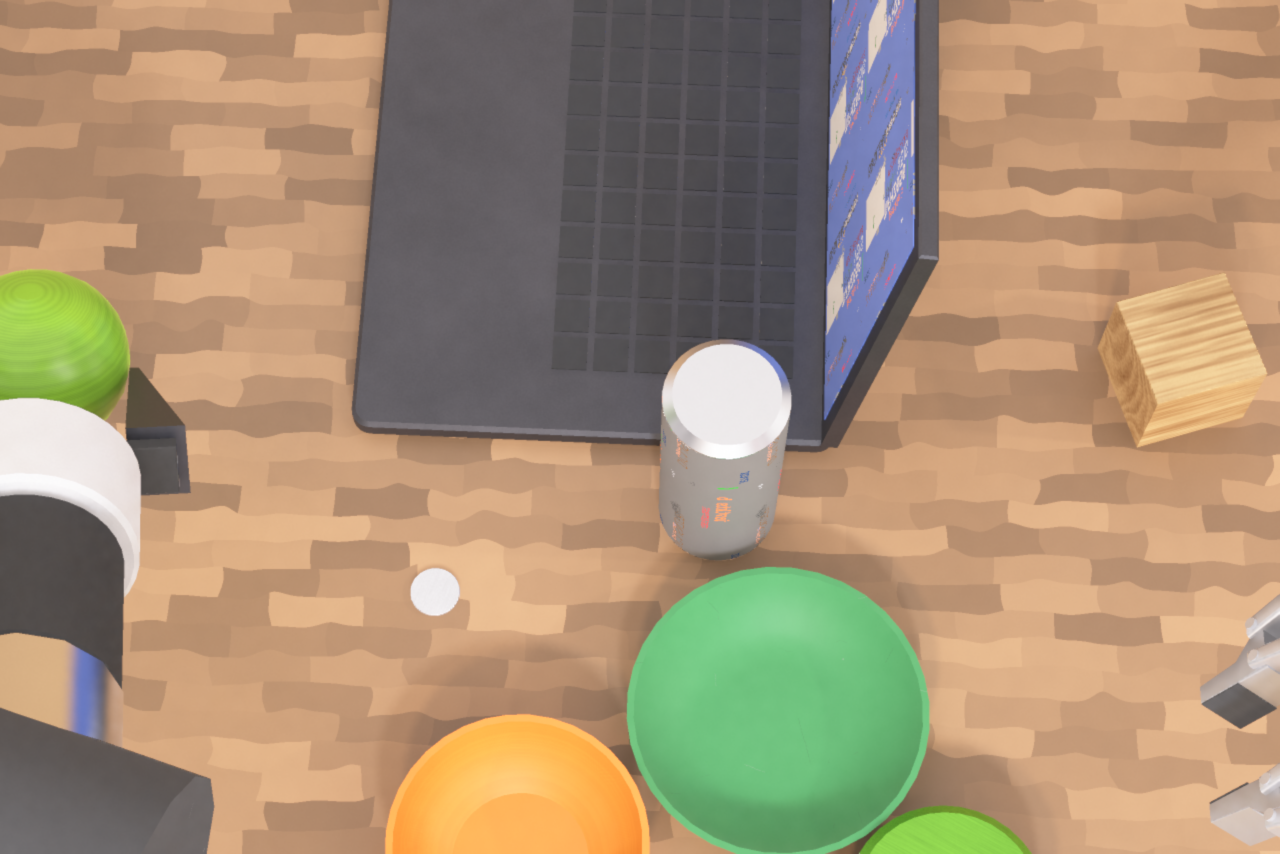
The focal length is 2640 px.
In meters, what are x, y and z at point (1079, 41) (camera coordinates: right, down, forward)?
(0.216, -0.189, 1.294)

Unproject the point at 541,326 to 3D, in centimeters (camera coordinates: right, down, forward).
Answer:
(-4.6, -4.7, 122.2)

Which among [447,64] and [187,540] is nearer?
[187,540]

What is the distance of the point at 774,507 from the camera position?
1.171m

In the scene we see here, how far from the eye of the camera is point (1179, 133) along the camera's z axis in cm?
127.5

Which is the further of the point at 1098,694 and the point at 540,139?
the point at 540,139

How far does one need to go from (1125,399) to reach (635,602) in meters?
0.244

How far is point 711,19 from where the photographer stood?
4.213 feet

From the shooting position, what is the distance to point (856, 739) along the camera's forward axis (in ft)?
3.792

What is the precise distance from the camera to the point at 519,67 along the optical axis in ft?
4.178

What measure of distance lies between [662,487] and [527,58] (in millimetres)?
247

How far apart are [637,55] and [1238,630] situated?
1.291 feet

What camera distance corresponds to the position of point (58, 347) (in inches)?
40.43

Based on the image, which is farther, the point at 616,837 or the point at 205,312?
the point at 205,312

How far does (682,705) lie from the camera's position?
3.802 ft

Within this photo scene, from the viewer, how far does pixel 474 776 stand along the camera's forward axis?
1.140 meters

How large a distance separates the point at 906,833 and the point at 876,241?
24.9 cm

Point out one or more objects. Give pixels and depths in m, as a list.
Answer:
- can (722, 448): 1.069 m
- coin (435, 592): 1.183 m
